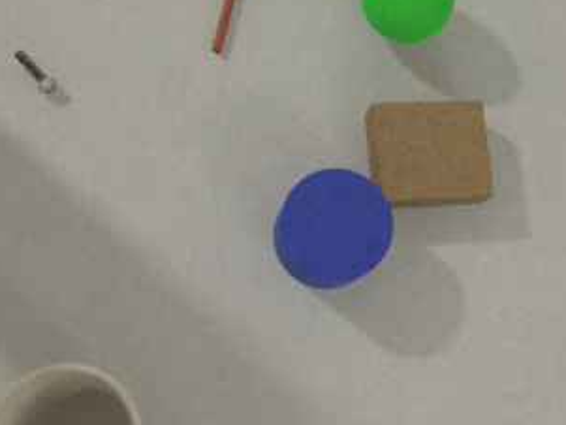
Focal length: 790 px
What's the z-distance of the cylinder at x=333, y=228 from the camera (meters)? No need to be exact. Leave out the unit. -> 0.42
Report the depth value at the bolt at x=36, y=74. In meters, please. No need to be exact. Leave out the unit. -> 0.46
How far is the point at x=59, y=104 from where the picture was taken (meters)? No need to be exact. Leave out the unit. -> 0.46
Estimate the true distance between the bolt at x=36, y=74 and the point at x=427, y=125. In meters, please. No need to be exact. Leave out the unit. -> 0.23
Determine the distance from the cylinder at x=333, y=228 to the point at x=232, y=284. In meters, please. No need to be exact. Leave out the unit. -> 0.07
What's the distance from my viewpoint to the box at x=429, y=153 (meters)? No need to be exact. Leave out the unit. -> 0.45
